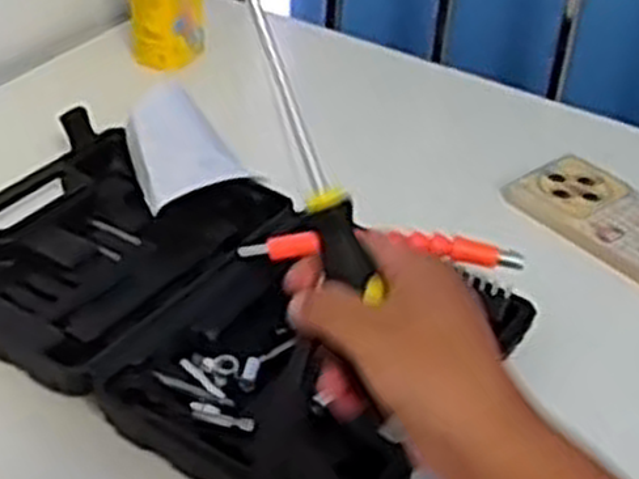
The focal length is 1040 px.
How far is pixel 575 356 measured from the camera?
833mm

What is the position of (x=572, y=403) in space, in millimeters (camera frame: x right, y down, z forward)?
(201, 131, 844)

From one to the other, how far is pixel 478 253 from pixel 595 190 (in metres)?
0.17

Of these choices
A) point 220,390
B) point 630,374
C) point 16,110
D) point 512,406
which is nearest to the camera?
point 512,406

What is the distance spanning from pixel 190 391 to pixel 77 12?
0.53m

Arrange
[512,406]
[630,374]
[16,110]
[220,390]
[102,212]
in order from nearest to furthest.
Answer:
[512,406] → [220,390] → [102,212] → [630,374] → [16,110]

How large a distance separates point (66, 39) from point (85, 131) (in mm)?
264

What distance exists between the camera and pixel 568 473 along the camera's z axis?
0.39 meters

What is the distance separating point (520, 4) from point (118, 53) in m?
0.41

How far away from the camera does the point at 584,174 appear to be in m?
0.78

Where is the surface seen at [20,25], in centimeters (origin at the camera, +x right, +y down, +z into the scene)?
(-28.1, -20.1, 96.1)

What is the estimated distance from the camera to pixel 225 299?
0.61m

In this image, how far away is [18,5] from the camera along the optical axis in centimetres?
95.6

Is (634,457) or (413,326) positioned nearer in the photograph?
(413,326)

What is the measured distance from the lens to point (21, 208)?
0.73 metres

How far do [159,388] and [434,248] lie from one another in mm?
183

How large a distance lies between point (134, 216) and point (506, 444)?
370 millimetres

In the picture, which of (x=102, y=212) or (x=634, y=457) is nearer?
(x=102, y=212)

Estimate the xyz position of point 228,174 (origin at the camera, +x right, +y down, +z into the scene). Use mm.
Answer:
(-61, -44, 697)

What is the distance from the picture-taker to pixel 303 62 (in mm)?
905

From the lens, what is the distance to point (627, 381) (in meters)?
0.82

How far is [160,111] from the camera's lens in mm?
726
